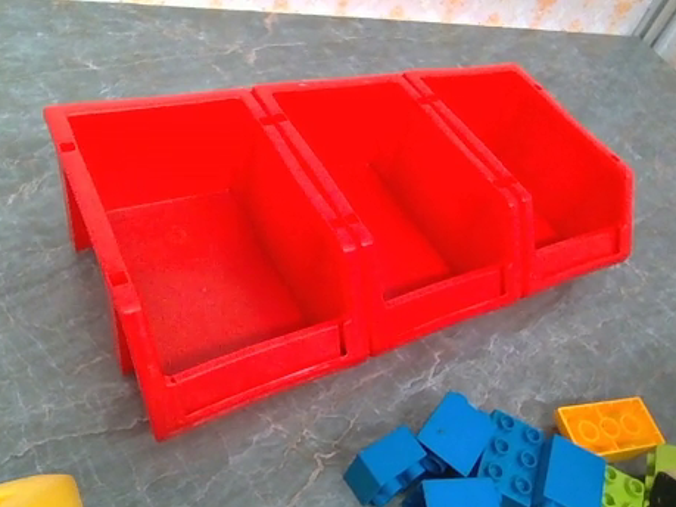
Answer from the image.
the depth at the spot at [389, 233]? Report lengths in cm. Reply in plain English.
The spot at [389, 233] is at a depth of 42.3 cm.
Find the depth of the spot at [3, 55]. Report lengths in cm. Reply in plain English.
The range from the camera to the spot at [3, 55] is 46.0 cm.
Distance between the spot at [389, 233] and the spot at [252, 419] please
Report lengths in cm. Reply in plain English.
distance from the spot at [389, 233] to the spot at [252, 419] is roughly 17.5 cm
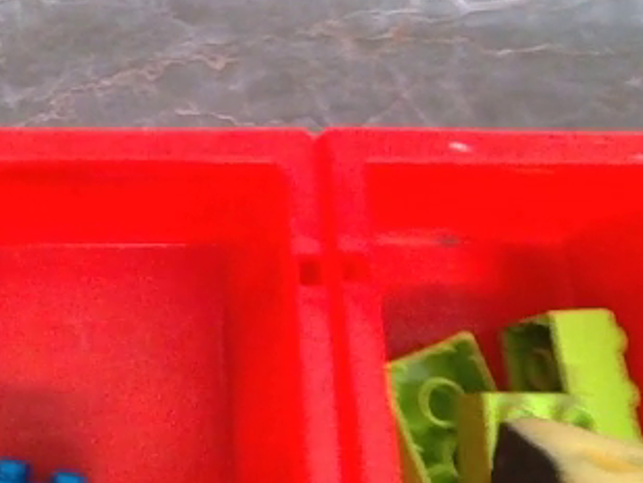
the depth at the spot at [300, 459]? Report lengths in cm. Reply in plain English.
The spot at [300, 459] is at a depth of 18.7 cm.
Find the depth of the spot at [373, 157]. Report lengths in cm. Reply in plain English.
The range from the camera to the spot at [373, 157] is 20.0 cm.
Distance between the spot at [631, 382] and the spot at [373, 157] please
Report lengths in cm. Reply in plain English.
distance from the spot at [631, 382] to the spot at [373, 157] is roughly 12.2 cm
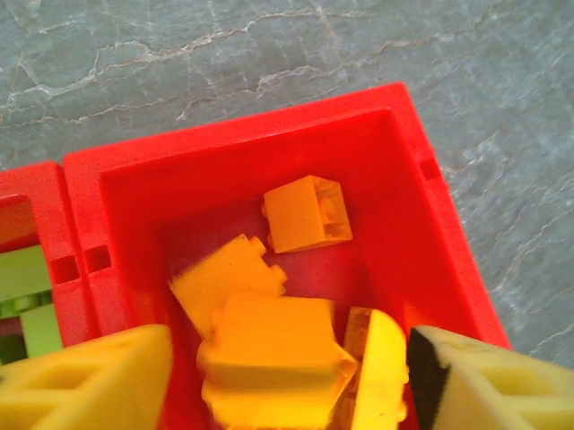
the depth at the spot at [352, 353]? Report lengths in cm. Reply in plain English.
The spot at [352, 353] is at a depth of 15.7 cm.
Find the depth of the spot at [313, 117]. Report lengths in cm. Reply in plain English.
The range from the camera to the spot at [313, 117] is 12.3 cm.
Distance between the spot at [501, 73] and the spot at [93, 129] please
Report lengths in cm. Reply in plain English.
distance from the spot at [501, 73] to the spot at [93, 129] is roughly 25.5 cm
